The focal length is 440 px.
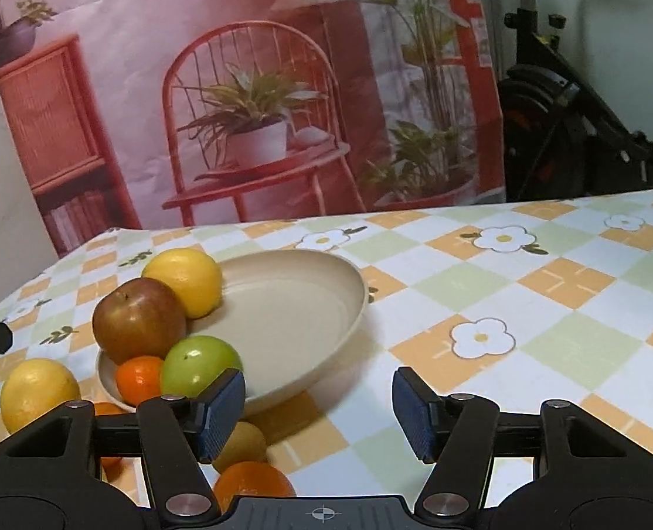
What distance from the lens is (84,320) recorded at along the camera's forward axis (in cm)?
40.1

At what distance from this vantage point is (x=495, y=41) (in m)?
1.171

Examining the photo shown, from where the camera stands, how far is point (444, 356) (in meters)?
0.245

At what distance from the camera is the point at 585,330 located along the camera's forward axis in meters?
0.230

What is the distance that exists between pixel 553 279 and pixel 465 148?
986 mm

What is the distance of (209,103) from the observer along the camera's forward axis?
894mm

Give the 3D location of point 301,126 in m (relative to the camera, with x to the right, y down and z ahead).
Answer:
(-0.058, -0.325, 0.993)

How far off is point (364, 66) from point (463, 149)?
0.381 metres

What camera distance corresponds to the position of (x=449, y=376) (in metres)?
0.229

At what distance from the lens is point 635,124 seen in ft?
3.504

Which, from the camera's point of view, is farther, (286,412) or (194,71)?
(194,71)

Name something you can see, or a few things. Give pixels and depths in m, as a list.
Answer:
- counter (572, 309): 0.251 m
- plate (338, 298): 0.318 m

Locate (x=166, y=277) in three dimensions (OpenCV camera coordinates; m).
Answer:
(-0.121, 0.009, 0.316)

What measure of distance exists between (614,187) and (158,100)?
1.169 metres

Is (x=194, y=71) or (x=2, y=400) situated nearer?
(x=2, y=400)

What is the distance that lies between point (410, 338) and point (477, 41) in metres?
1.128

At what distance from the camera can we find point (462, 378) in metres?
0.225

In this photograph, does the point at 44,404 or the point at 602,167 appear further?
the point at 602,167
